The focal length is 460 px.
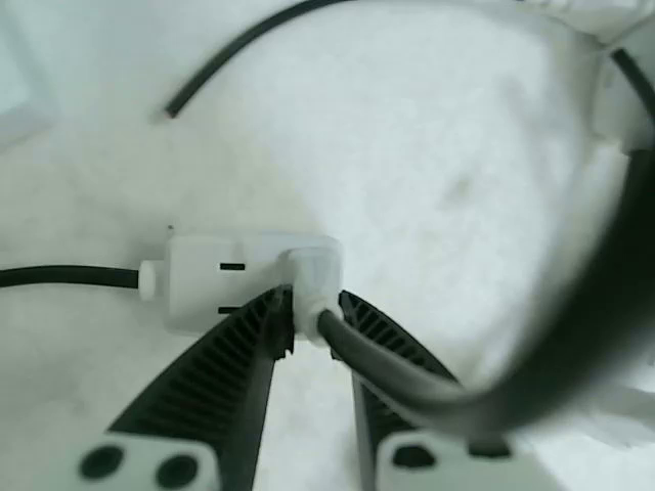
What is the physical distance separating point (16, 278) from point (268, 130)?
0.293ft

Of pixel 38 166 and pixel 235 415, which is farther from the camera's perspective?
pixel 38 166

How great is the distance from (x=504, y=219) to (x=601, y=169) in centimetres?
4.1

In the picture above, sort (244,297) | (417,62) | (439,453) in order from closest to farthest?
(439,453), (244,297), (417,62)

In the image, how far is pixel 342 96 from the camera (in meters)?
0.154

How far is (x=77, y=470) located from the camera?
7.0 cm

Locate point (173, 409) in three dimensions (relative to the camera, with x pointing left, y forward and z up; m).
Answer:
(0.028, 0.088, -0.032)

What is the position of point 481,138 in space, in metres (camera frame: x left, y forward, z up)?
(-0.055, 0.160, 0.035)

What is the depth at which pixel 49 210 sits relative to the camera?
142mm

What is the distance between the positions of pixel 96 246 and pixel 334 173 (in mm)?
78

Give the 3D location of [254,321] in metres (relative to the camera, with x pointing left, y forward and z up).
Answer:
(0.017, 0.118, -0.021)

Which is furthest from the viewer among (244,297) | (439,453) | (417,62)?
(417,62)

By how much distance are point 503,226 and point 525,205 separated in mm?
11

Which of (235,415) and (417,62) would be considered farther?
(417,62)

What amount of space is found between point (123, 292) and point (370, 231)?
0.081 meters

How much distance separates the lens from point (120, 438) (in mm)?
77

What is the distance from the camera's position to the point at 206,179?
148 millimetres

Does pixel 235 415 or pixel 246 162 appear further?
pixel 246 162

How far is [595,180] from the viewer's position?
0.541 ft

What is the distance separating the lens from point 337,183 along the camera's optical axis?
15.3 centimetres

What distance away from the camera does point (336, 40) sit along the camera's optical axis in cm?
15.4

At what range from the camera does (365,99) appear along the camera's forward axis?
15.5 cm

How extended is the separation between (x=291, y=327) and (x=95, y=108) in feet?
0.301
